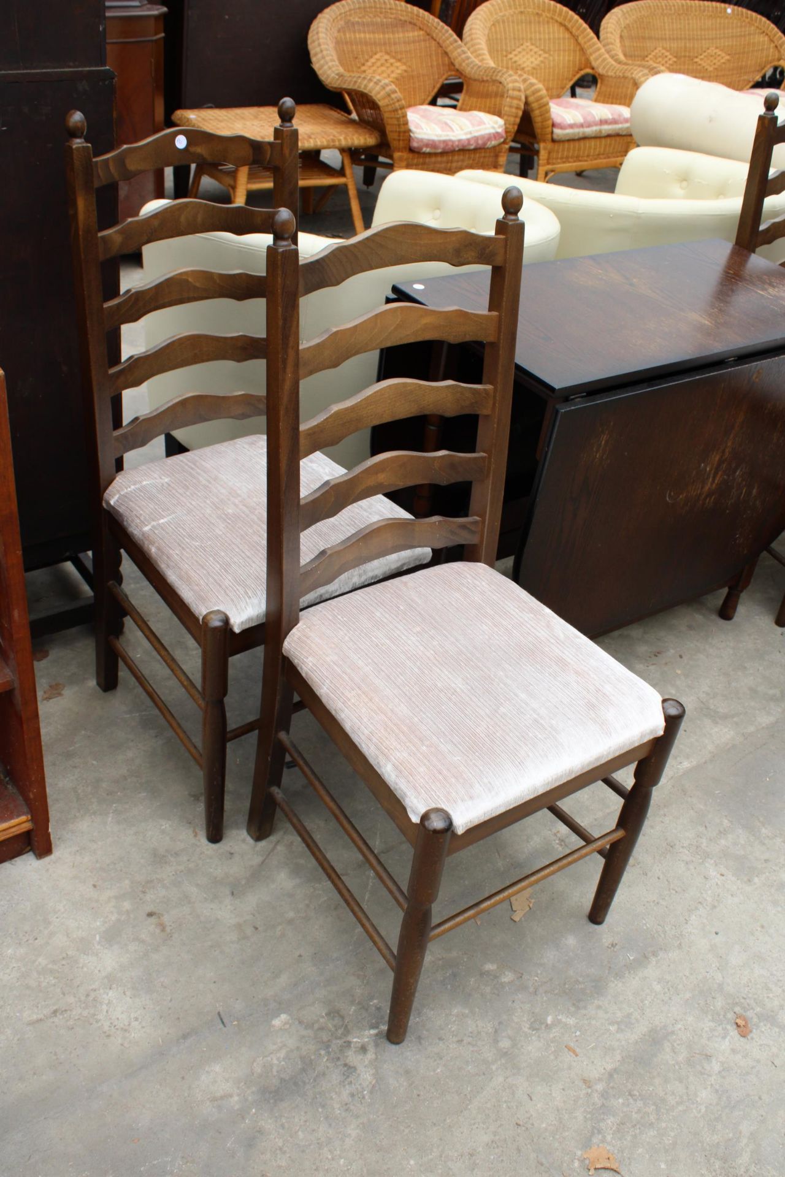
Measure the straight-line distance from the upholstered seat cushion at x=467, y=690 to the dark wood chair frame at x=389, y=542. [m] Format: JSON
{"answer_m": 0.24}
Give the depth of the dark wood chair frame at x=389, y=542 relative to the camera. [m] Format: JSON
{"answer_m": 1.97}
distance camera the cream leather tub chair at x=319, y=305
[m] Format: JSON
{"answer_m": 2.38}
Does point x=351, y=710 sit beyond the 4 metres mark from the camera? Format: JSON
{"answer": false}
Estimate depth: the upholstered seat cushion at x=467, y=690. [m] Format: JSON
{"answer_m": 1.85}
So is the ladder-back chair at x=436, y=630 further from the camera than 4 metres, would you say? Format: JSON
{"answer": false}
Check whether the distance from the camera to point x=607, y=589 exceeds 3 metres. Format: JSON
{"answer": false}
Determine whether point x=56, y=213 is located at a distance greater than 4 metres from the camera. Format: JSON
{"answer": false}
